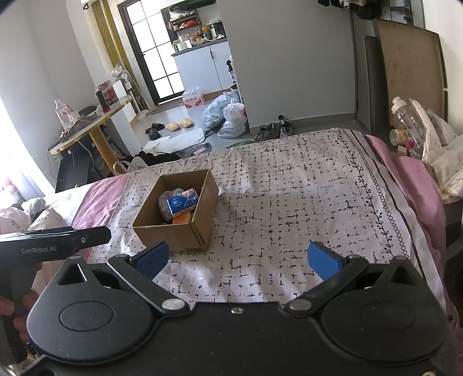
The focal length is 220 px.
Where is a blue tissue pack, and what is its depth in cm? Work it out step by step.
Location: (184, 202)
Opposite edges: (169, 208), (198, 196)
Apparent size = sqrt((198 - 169)**2 + (208 - 196)**2) = 31 px
Real size ~ 7.3 cm
Depth = focal length * real size / apparent size = 220 * 7.3 / 31 = 51.8 cm
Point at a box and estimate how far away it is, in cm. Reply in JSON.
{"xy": [190, 237], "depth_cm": 42.7}
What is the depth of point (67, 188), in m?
1.205
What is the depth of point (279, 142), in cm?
71.6
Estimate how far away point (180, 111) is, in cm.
262.9
